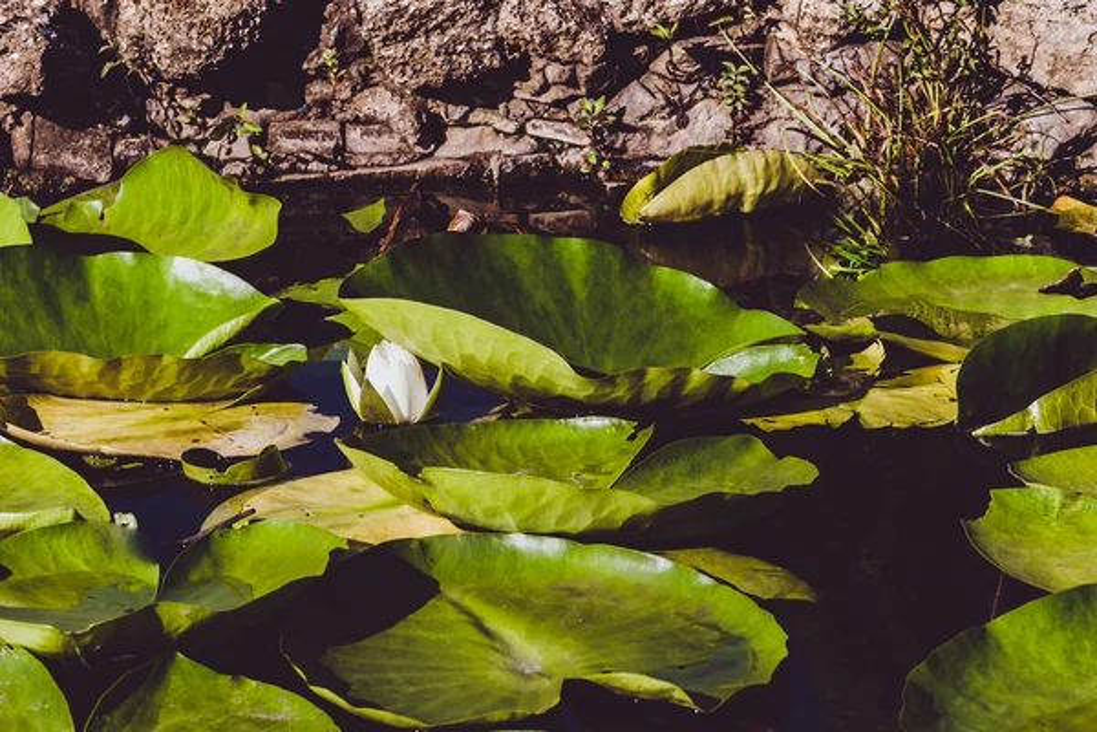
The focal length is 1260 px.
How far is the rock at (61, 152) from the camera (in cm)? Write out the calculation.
Endpoints: (10, 137), (113, 158)
Actual span ≈ 35.5 cm
Span in the image = √((113 − 10)² + (158 − 137)²) = 105 px
Distance from the camera = focal length × actual span ÷ span in the image = 1260 × 35.5 ÷ 105 = 426.0 cm
